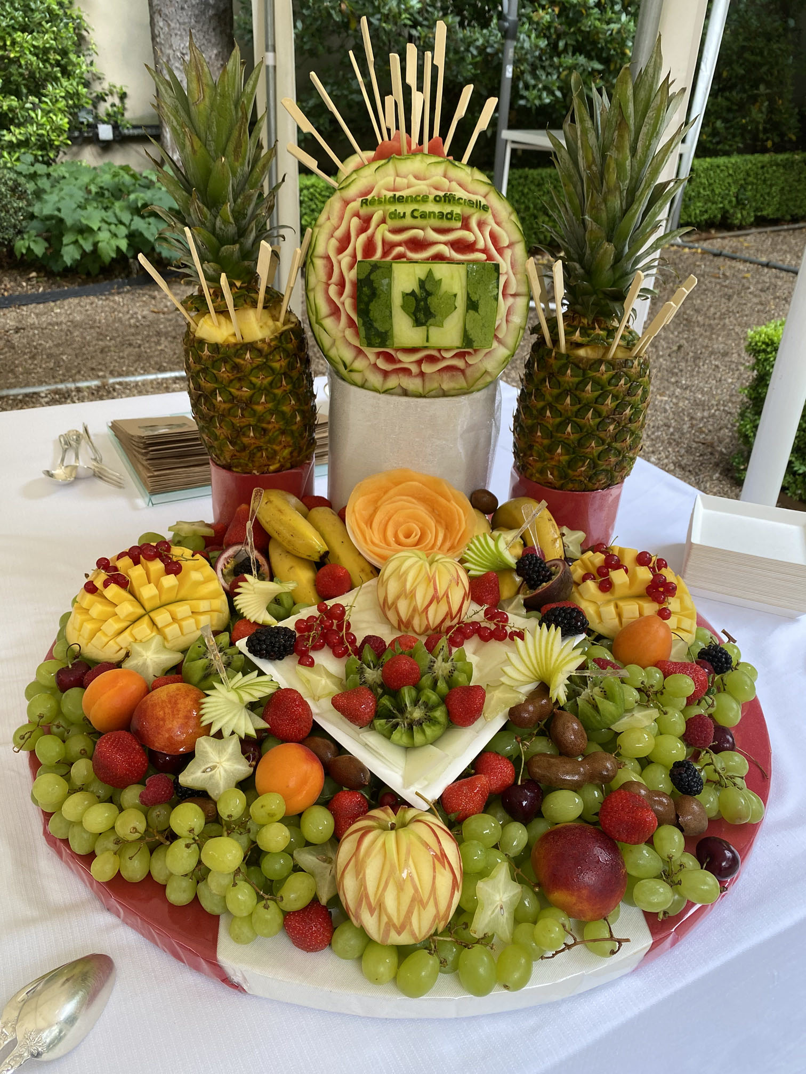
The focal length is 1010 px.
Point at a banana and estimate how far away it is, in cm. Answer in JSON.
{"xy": [341, 545], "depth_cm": 90.0}
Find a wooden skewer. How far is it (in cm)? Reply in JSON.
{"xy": [372, 71], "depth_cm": 81.3}
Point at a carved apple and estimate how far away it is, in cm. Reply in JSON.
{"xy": [399, 875], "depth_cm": 61.4}
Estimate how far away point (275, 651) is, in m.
0.76
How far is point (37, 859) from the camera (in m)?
0.71
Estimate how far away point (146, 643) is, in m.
0.79
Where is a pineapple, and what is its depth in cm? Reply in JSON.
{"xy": [597, 282], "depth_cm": 90.0}
